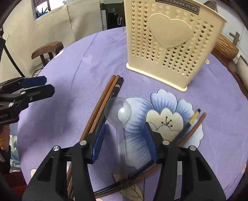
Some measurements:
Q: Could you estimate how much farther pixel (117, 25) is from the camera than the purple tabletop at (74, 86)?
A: 0.500m.
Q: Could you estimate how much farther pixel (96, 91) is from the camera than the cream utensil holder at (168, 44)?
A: 0.053m.
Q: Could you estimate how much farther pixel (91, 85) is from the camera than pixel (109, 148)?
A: 0.054m.
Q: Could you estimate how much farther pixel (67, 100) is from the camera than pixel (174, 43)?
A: 0.051m.
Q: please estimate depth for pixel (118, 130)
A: 0.124m.
